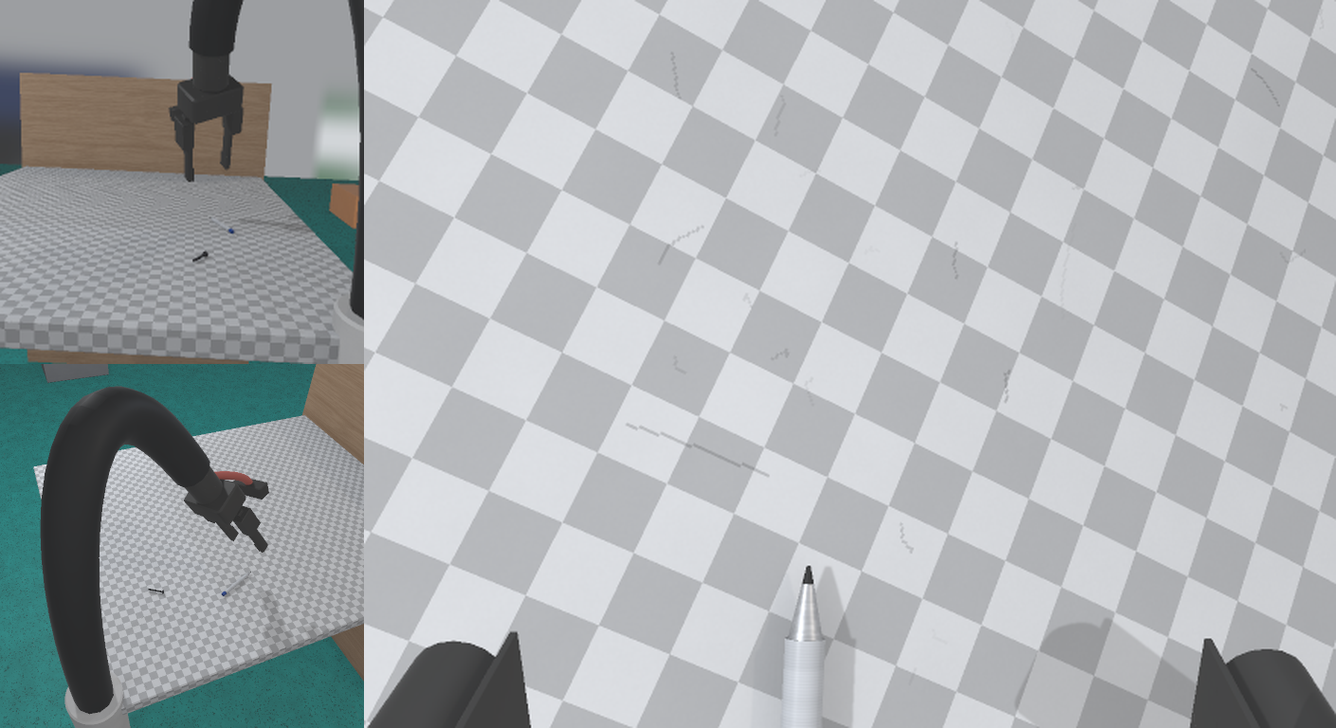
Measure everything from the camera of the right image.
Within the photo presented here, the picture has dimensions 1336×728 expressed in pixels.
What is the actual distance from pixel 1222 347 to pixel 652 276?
0.13 m

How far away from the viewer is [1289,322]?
21.8 centimetres

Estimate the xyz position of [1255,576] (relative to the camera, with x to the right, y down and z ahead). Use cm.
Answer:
(8.9, 4.7, 20.6)

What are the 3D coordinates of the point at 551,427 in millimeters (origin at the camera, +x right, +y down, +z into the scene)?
(-53, 11, 170)

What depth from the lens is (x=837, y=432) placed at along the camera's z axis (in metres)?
0.18

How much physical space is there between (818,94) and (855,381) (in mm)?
59

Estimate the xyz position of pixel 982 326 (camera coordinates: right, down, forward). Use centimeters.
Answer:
(2.8, -0.8, 19.6)

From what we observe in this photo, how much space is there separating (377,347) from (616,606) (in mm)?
60

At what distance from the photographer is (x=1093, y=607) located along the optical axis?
19.5cm

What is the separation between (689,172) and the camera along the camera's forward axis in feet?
0.60

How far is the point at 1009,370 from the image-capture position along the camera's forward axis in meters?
0.20

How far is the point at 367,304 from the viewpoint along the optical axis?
164mm

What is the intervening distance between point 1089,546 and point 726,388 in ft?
0.27

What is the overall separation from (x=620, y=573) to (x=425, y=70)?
0.10 metres

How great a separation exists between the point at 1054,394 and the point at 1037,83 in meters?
0.07

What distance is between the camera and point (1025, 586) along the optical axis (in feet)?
0.63

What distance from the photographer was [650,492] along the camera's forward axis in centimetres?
17.3

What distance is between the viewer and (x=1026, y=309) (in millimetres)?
200
